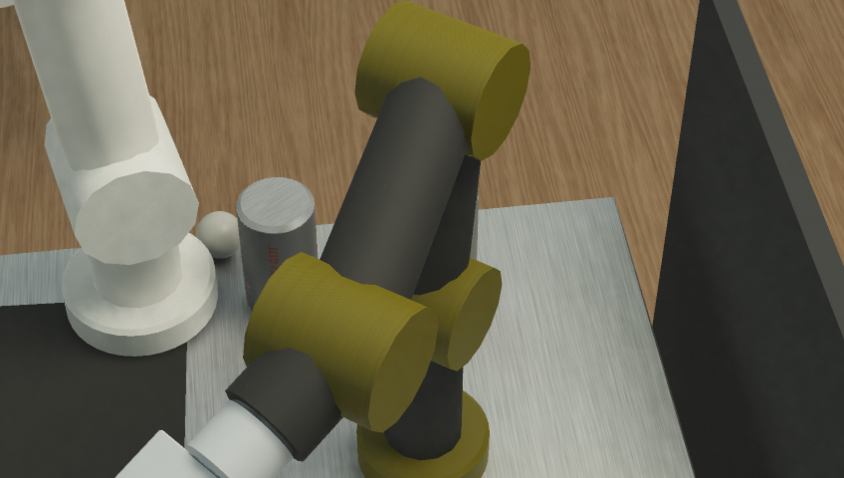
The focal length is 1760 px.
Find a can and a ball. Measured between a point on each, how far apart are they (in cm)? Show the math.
Can: pixel (273, 229), depth ≈ 145.7 cm
Ball: pixel (219, 234), depth ≈ 156.7 cm
Difference across the image ≈ 5.7 cm
Depth difference = 156.7 - 145.7 = 11.0 cm
Total distance = sqrt(difference across the image^2 + depth difference^2) = sqrt(5.7^2 + 11.0^2) = 12.4 cm
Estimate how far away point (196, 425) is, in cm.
146.8
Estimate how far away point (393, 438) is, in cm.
139.7
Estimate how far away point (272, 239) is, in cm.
146.3
